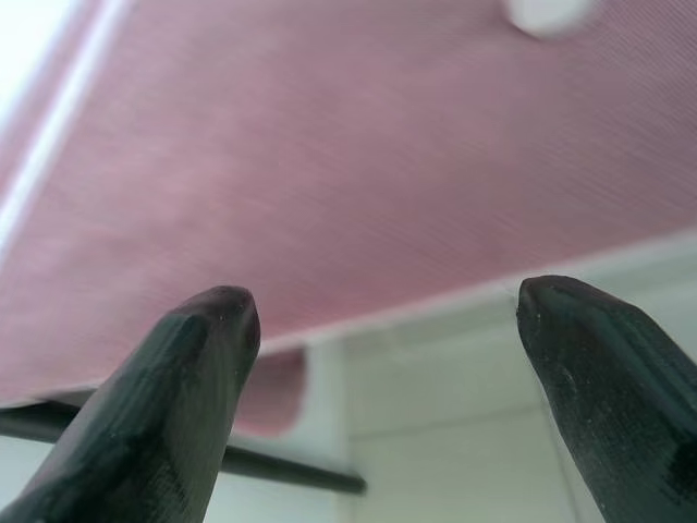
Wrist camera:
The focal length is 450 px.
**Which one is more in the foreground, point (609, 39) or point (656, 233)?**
point (656, 233)

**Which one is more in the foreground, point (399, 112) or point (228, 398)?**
point (228, 398)

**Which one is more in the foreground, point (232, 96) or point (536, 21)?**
point (536, 21)

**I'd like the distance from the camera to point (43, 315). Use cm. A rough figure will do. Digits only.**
24

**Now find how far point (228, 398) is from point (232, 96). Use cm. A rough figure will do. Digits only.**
24

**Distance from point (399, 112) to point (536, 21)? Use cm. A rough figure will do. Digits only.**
7

